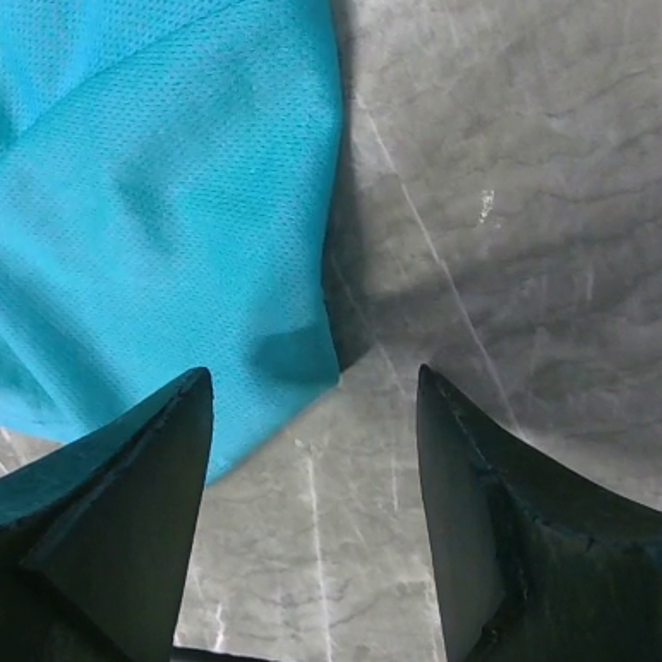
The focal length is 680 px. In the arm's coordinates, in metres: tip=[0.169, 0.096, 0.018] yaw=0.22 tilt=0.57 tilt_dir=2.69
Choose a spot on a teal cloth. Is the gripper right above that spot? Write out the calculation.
Teal cloth: at (57, 108)
Going straight down, the gripper lands at: (329, 365)
Offset right in the picture ≈ -0.066 m
Offset up in the picture ≈ 0.053 m
Picture right, in the arm's axes = (cos(yaw), sin(yaw)) = (cos(0.22), sin(0.22)) = (0.976, 0.218)
Picture up, in the arm's axes = (-sin(yaw), cos(yaw)) = (-0.218, 0.976)
Move = offset right × picture right + offset up × picture up = -0.066 × (0.976, 0.218) + 0.053 × (-0.218, 0.976) = (-0.076, 0.037) m
Target = tip + move = (0.169, 0.096) + (-0.076, 0.037) = (0.093, 0.133) m
Distance to move = √((-0.076)² + 0.037²) = 0.085 m
Lined up (within 0.02 m)? 0.085 ≥ 0.02, so no
